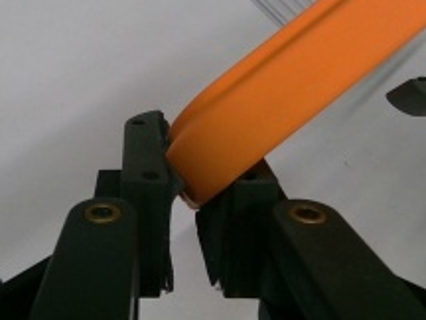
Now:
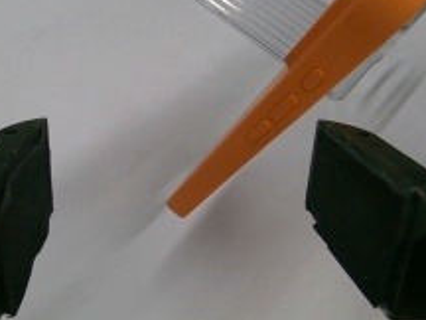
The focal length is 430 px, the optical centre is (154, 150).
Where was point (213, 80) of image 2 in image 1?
[194, 34]
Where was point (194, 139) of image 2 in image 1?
[165, 100]
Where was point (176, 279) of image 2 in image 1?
hidden
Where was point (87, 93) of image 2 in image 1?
[56, 42]
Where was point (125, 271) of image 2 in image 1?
hidden
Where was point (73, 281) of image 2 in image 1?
[25, 243]
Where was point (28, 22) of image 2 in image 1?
out of view
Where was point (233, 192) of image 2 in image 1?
hidden
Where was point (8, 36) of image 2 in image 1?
out of view
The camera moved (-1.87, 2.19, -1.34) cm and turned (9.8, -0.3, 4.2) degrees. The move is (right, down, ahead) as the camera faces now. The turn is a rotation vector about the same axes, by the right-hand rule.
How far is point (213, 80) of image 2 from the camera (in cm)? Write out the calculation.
Same point in image 1: (194, 34)
Lens distortion: small
Without the rotation = (194, 34) rotated by (-9.8, 0.3, -4.2) degrees = (189, 107)
Parallax in y = 107 - 80 = 27 px
Pixels from centre = 107 - 150 = -43 px
Depth = (focal length · move down - pixels from centre · move ahead) / parallax = (430 · 2.19 - (-43) · (-1.34)) / 27 = (941.7 - 57.62) / 27 = 884.08 / 27 = 32.7 cm
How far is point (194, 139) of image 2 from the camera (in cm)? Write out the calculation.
Same point in image 1: (165, 100)
Lens distortion: small
Without the rotation = (165, 100) rotated by (-9.8, 0.3, -4.2) degrees = (166, 173)
Parallax in y = 173 - 139 = 34 px
Pixels from centre = 173 - 150 = 23 px
Depth = (focal length · move down - pixels from centre · move ahead) / parallax = (430 · 2.19 - 23 · (-1.34)) / 34 = (941.7 - (-30.82)) / 34 = 972.52 / 34 = 28.6 cm
